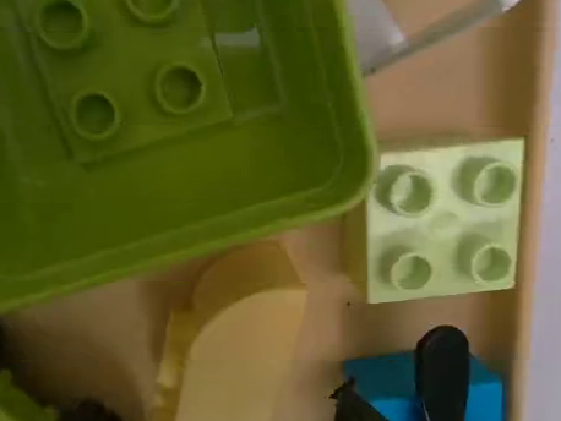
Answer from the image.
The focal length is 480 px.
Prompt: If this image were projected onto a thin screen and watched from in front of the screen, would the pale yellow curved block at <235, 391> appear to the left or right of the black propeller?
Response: Left.

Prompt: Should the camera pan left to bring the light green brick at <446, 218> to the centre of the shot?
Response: No.

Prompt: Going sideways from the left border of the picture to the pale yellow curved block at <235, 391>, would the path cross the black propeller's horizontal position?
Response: No.

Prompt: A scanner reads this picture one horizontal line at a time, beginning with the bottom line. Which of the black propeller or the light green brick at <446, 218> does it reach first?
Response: The black propeller.

